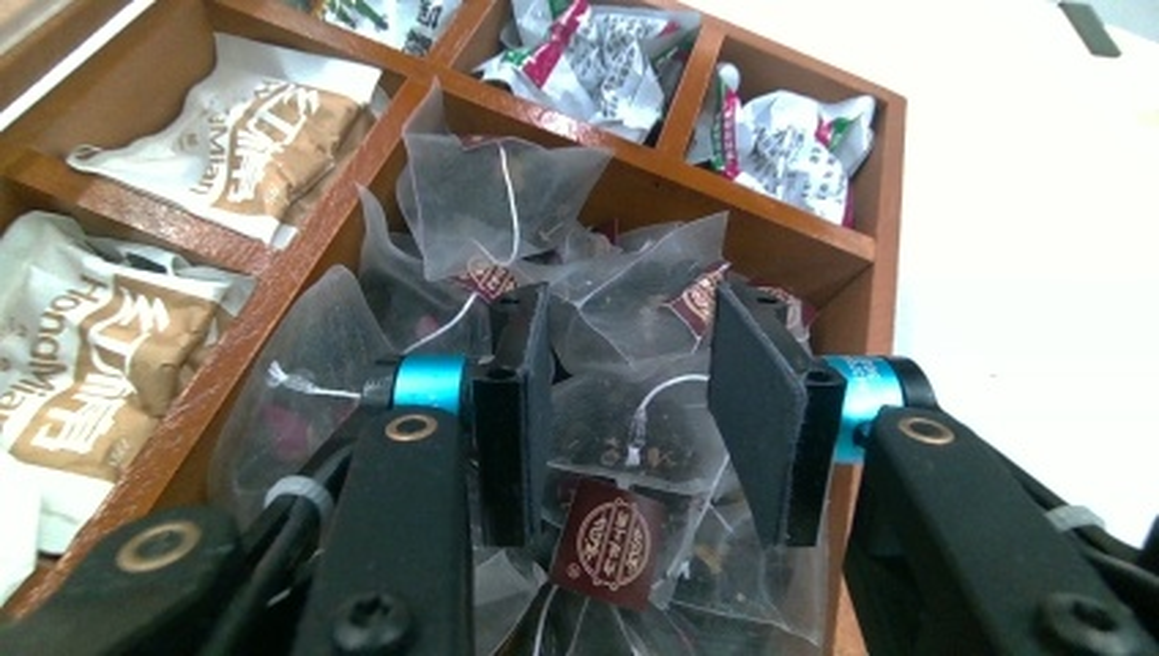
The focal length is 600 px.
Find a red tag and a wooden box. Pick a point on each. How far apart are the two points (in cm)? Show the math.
Red tag: at (610, 545), depth ≈ 11.1 cm
Wooden box: at (113, 102), depth ≈ 13.2 cm
Offset in the image plane ≈ 14.3 cm
Depth offset = 13.2 − 11.1 = 2.1 cm
Distance = √(offset in the image plane² + depth offset²) = √(14.3² + 2.1²) = 14.5 cm
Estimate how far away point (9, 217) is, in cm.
11.8
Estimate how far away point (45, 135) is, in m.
0.12
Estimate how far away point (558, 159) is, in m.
0.14
